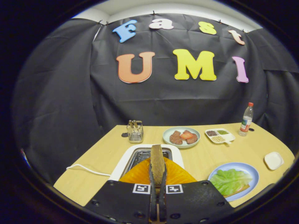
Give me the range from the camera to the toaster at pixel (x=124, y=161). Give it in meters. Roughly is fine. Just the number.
0.17

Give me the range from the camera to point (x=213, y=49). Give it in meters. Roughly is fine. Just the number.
0.57

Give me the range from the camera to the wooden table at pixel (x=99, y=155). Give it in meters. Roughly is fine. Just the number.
0.40

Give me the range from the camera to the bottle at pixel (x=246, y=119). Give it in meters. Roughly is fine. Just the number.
0.36

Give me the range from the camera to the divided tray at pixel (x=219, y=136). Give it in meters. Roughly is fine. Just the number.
0.44

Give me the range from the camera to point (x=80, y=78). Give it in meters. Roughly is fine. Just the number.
0.62

